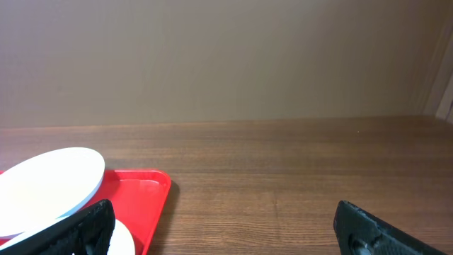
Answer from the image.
Please say if the plate at pixel (49, 188) is on the left or right of the tool.
Left
Tool tip moves 50 centimetres along its heading. Still short of the plate at pixel (49, 188) afterwards? Return a boolean.
False
